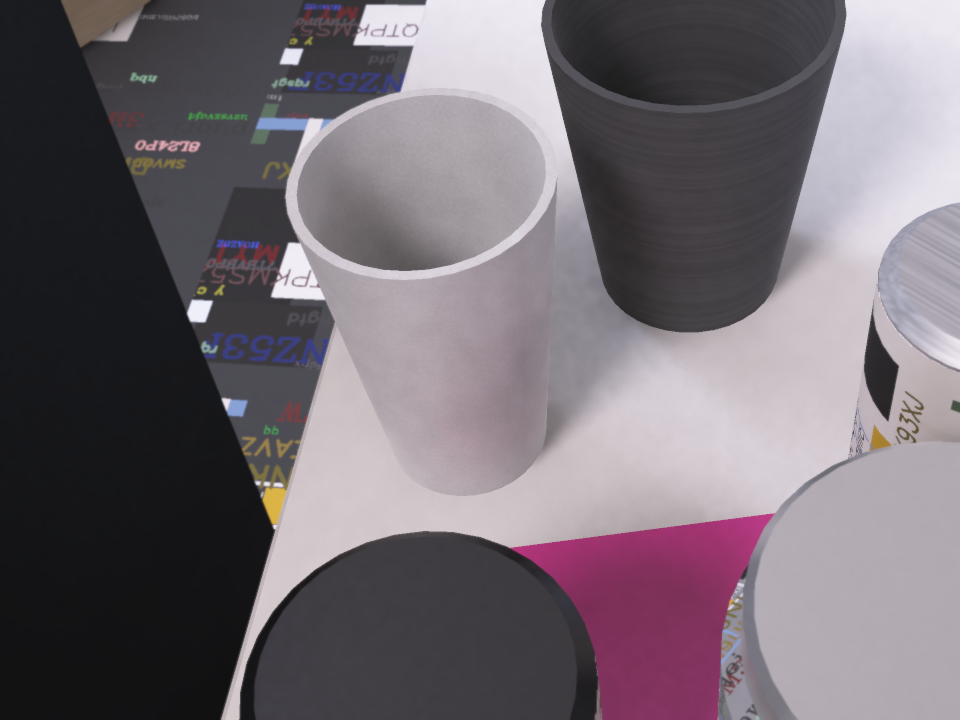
What depth does the camera see point [345, 129] at?
398 millimetres
How far is the cup at [446, 324] from where the picture was taken?
373 millimetres
Give me the range from the camera to point [277, 385].
1298 millimetres
Is point [712, 250] out past 800 millimetres from the camera? Write 1 for yes and 0 for no.
0
Let me know the depth of point [752, 669].
251 millimetres
Point [567, 29] is less than 900 millimetres from camera, true? Write 1 for yes and 0 for no.
1
